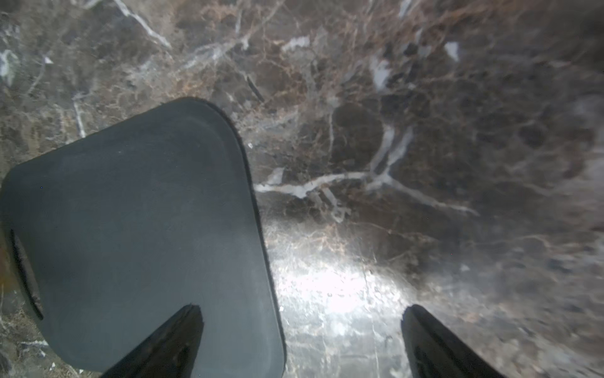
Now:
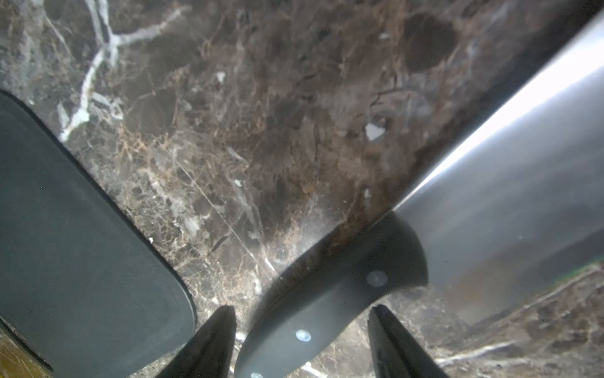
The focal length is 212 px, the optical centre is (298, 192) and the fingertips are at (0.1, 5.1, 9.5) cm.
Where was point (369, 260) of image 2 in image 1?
out of view
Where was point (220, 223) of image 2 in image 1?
[369, 345]
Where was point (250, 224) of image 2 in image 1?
[398, 365]
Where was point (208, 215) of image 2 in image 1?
[362, 334]
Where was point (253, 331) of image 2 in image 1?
out of view
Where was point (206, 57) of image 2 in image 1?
[463, 249]
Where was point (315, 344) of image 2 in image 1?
out of view
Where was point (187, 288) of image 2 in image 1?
[286, 362]
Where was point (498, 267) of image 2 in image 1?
out of view
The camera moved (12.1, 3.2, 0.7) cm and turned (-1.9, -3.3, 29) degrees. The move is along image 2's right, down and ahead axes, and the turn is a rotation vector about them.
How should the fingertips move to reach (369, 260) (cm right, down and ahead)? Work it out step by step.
Match in image 1: out of view, so can't triangulate
Depth ~ 9.1 cm
Right of the camera ~ 3.0 cm
Down from the camera ~ 2.7 cm
Offset = (right, down, depth) - fingertips = (3.0, 2.7, 9.1) - (0.1, 5.1, 9.5) = (2.9, -2.4, -0.4) cm
Would the fingertips close on that exact spot? no
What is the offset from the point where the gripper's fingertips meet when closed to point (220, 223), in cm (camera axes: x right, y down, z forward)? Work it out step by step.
Match in image 1: (369, 345)
Lens distortion: small
Corrected for the turn = (369, 345) rotated by (1.9, 3.3, -29) degrees = (446, 283)
Disparity in x = 446 - 220 = 226 px
Pixels from centre = 446 - 298 = 148 px
Depth = (focal length * move right - pixels from centre * move ahead) / disparity = (212 * 12.1 - 148 * 0.7) / 226 = (2565.2 - 103.6) / 226 = 2461.6 / 226 = 10.9 cm
Right of the camera = (x - centre x) * depth / focal length = (220 - 298) * 10.9 / 212 = -4.0 cm
Down from the camera = (y - centre y) * depth / focal length = (223 - 192) * 10.9 / 212 = 1.6 cm
Offset = (right, down, depth) - fingertips = (-4.0, 1.6, 10.9) - (0.1, 5.1, 9.5) = (-4.1, -3.5, 1.4) cm
Would the fingertips close on that exact spot? no
